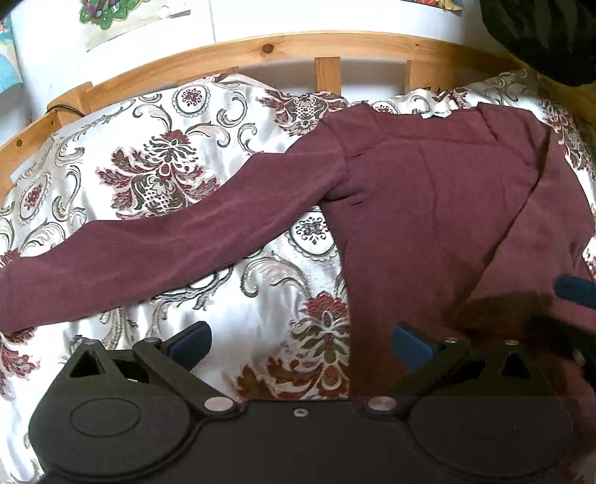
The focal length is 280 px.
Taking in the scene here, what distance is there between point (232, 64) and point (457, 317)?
1.648 ft

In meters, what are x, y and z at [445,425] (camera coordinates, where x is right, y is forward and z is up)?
(0.031, 0.046, -0.037)

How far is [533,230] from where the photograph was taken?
25.6 centimetres

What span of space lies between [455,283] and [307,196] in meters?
0.174

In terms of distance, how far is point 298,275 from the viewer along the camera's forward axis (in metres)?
0.257

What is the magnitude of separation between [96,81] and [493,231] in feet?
2.510

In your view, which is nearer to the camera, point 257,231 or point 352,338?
point 352,338

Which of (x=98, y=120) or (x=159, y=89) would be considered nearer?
(x=98, y=120)

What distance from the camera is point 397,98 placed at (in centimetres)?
43.6

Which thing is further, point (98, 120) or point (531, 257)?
point (98, 120)

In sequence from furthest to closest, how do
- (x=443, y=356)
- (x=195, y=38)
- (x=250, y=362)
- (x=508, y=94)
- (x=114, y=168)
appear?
(x=195, y=38)
(x=508, y=94)
(x=114, y=168)
(x=250, y=362)
(x=443, y=356)

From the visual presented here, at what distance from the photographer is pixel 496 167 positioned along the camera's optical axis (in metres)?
0.307

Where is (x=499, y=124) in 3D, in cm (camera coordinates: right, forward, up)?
(32.6, 33.2, 21.9)

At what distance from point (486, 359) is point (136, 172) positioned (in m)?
0.362

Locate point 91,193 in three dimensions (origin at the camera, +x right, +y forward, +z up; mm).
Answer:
(-234, 239, 70)

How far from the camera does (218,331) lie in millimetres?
222

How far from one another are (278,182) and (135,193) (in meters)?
0.168

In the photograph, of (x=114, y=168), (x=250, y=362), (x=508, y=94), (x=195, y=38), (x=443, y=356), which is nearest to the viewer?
(x=443, y=356)

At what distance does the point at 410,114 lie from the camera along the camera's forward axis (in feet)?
1.311

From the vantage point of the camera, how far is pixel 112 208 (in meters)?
0.250

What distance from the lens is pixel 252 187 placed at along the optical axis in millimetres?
309

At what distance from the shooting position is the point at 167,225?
0.277 meters

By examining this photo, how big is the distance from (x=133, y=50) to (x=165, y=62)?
0.119 meters
